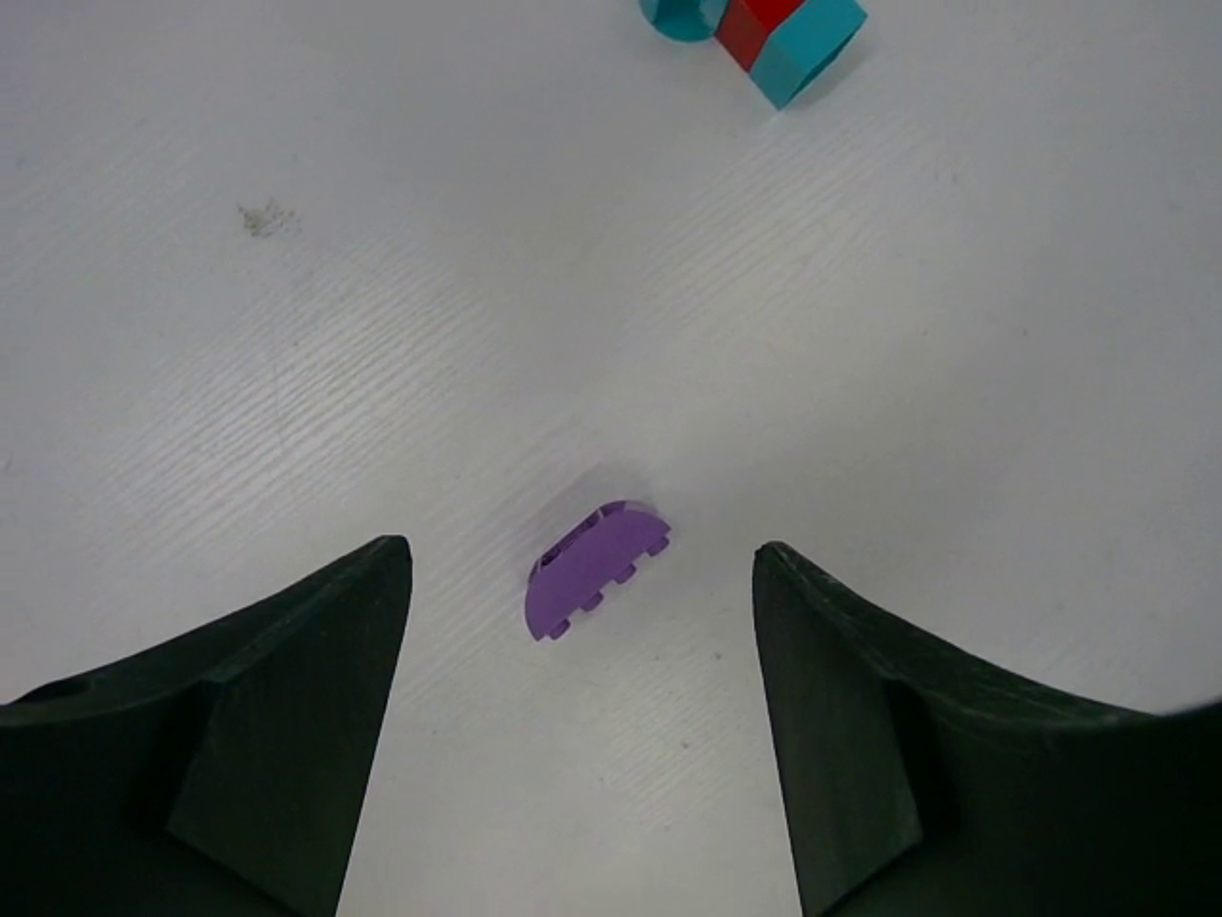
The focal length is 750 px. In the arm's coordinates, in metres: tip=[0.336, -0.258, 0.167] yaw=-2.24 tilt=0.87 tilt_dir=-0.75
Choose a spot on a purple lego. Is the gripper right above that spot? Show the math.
Purple lego: at (596, 554)
Going straight down, the gripper lands at: (554, 507)
Error right in the image ≈ 0.015 m
Error up in the image ≈ -0.015 m
Image right, in the arm's axes = (cos(yaw), sin(yaw)) = (cos(-2.24), sin(-2.24)) = (-0.620, -0.784)
Image up, in the arm's axes = (-sin(yaw), cos(yaw)) = (0.784, -0.620)
Move = error right * image right + error up * image up = 0.015 * (-0.620, -0.784) + (-0.015) * (0.784, -0.620) = (-0.021, -0.002) m
Goal = tip + move = (0.336, -0.258) + (-0.021, -0.002) = (0.315, -0.260) m
Length of the move = sqrt((-0.021)^2 + (-0.002)^2) = 0.021 m
Lined up (within 0.02 m)? 0.021 >= 0.02, so no
